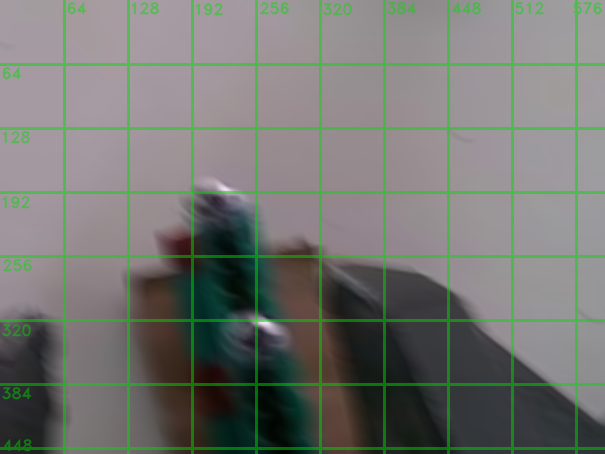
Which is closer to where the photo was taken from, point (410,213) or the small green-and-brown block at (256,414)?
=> The small green-and-brown block at (256,414)
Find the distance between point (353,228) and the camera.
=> 13.7 centimetres
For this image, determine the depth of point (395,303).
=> 8.3 centimetres
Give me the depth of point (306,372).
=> 12.2 centimetres
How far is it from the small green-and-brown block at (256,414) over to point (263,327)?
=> 1.0 centimetres
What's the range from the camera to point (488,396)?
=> 7.3 centimetres
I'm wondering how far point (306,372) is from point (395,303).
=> 4.2 centimetres
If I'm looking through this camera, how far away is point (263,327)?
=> 11.0 centimetres
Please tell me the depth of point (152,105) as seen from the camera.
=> 14.5 centimetres
